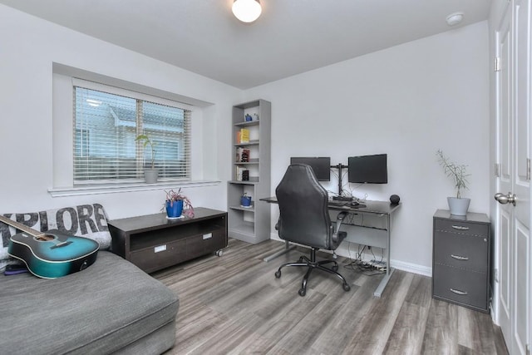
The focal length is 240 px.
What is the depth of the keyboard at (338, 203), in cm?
259.4
